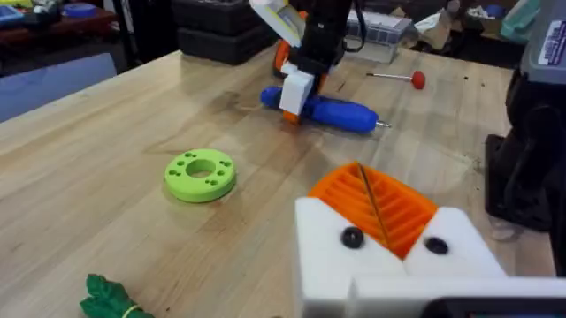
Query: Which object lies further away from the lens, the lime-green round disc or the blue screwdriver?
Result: the blue screwdriver
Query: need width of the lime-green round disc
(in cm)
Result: 8.7 cm
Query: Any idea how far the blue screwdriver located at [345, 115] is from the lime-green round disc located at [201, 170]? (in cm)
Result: 24.1 cm
